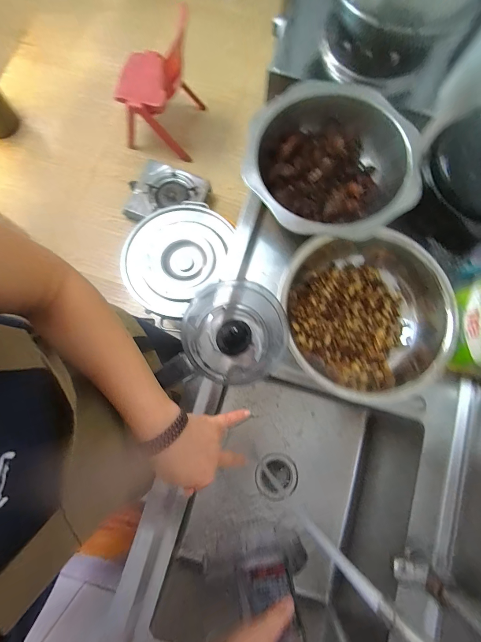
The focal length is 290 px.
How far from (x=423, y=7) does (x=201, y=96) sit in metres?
1.30

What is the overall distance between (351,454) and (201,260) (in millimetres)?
752

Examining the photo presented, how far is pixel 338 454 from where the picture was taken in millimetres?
773

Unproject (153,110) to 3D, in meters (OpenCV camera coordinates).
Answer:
(-0.406, -0.983, 1.370)

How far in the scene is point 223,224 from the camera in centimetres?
104.8

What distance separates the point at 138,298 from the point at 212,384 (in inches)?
24.25

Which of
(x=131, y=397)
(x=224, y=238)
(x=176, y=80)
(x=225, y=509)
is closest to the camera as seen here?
(x=131, y=397)

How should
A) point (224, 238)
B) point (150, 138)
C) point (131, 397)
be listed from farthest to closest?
point (150, 138)
point (224, 238)
point (131, 397)

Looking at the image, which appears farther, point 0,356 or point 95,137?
point 95,137

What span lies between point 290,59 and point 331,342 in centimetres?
109.7

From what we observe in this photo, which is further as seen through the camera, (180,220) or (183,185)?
(183,185)

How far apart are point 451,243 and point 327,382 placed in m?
0.46

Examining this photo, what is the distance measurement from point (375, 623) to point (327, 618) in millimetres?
113

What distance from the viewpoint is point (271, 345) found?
59.5cm

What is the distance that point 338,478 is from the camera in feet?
2.45

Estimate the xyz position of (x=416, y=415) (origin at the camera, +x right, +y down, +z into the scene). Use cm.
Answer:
(34.7, 18.7, 58.1)

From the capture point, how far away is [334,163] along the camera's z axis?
62.3cm

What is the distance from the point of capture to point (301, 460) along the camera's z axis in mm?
802

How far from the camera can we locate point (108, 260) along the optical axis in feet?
4.86

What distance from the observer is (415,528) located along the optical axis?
1.950ft

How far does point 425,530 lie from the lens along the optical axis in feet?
1.93

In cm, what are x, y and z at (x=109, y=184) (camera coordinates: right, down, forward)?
(-71.0, -73.4, 158.7)
